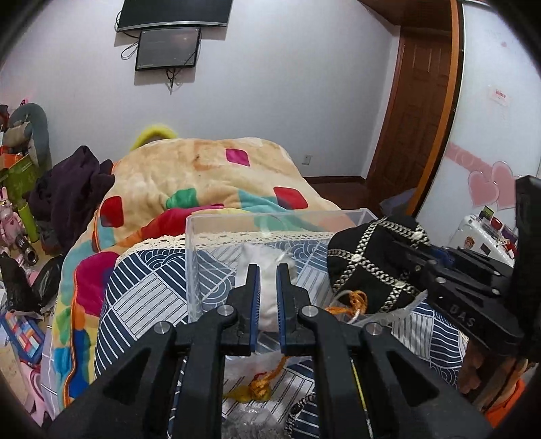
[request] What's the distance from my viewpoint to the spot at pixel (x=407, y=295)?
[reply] 127 mm from the camera.
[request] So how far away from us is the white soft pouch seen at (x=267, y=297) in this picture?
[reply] I'd say 132 mm.
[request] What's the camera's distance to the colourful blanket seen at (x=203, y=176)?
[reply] Close to 577 mm.
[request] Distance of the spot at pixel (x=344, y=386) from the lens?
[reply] Looks like 40 mm.
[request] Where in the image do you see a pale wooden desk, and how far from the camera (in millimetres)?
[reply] I'd need a view that shows the pale wooden desk, and this one doesn't.
